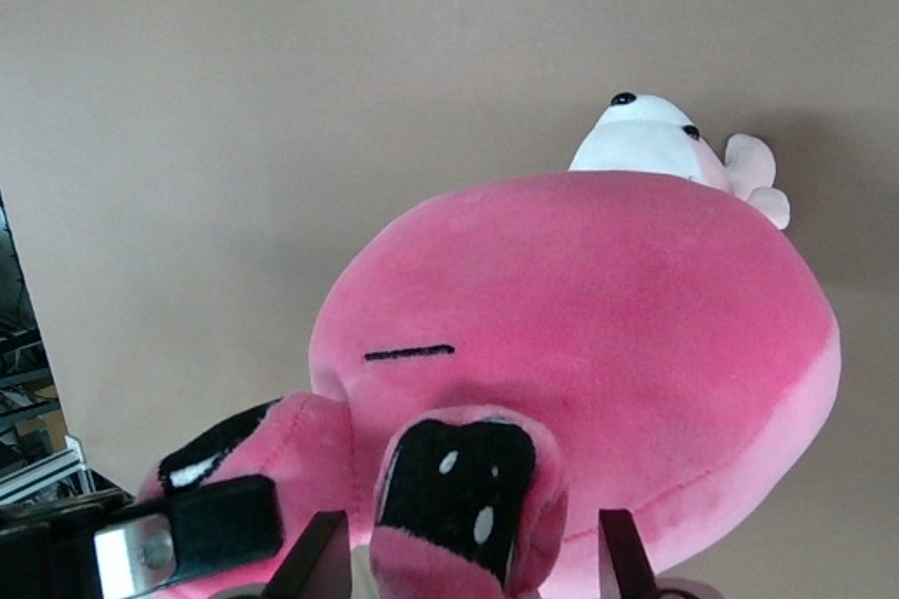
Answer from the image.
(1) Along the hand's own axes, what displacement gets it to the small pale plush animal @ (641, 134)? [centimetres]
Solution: 8.1 cm right, 12.2 cm up and 21.6 cm forward from the fingertips.
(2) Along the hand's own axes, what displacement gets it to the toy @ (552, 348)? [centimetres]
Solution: 2.1 cm right, 4.4 cm up and 1.7 cm forward from the fingertips.
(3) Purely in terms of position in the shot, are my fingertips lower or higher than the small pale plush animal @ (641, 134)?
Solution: The fingertips are lower in the shot.
